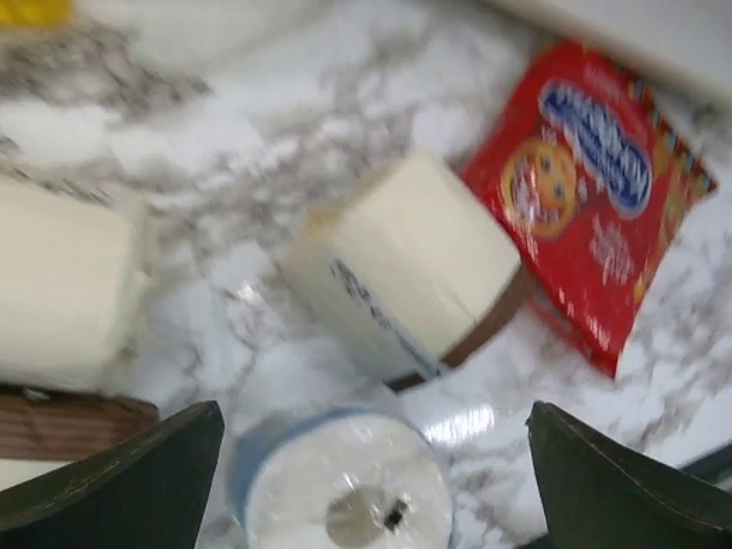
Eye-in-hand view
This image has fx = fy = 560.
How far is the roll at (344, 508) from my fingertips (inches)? 6.2 inches
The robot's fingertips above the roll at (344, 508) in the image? yes
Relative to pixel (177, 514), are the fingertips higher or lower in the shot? higher
